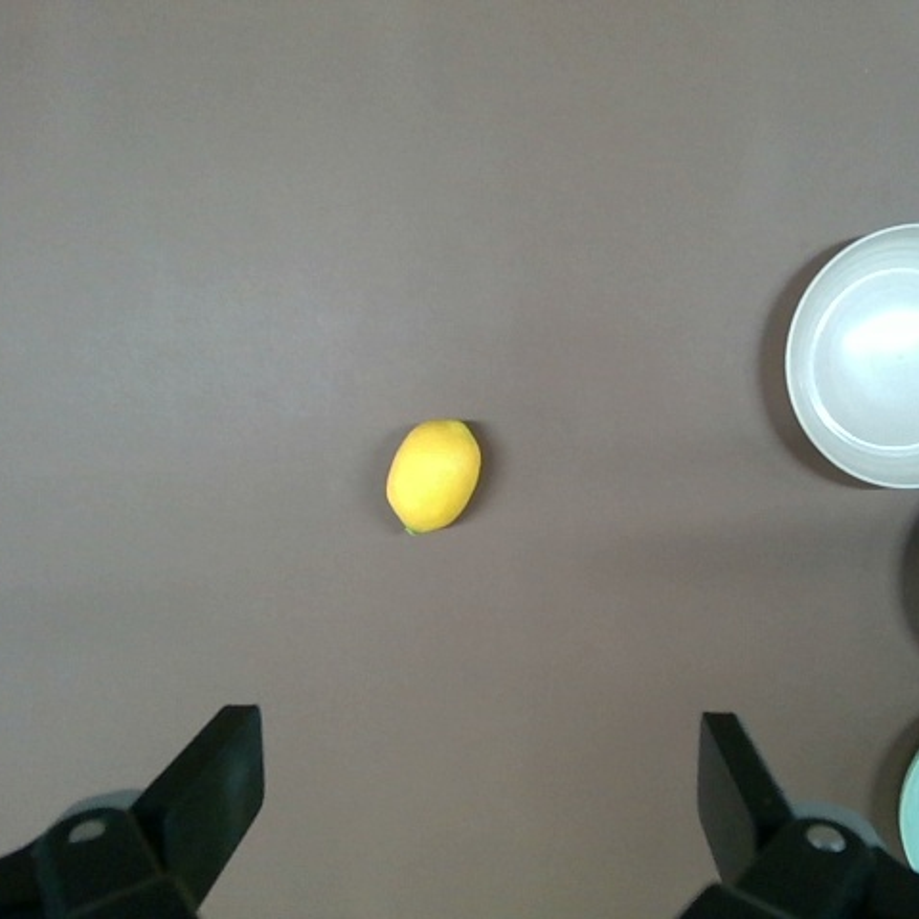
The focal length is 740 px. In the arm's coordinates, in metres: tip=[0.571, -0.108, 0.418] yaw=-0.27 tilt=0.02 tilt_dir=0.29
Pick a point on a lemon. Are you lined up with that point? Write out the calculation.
Lemon: at (431, 477)
Where the gripper would land: (505, 506)
Gap right in the picture ≈ -0.052 m
Gap up in the picture ≈ 0.029 m
Picture right, in the arm's axes = (cos(yaw), sin(yaw)) = (cos(-0.27), sin(-0.27)) = (0.964, -0.267)
Picture up, in the arm's axes = (-sin(yaw), cos(yaw)) = (0.267, 0.964)
Move = gap right × picture right + gap up × picture up = -0.052 × (0.964, -0.267) + 0.029 × (0.267, 0.964) = (-0.042, 0.042) m
Target = tip + move = (0.571, -0.108) + (-0.042, 0.042) = (0.529, -0.066) m
Length of the move = √((-0.042)² + 0.042²) = 0.059 m
Lined up (within 0.02 m)? 0.059 ≥ 0.02, so no
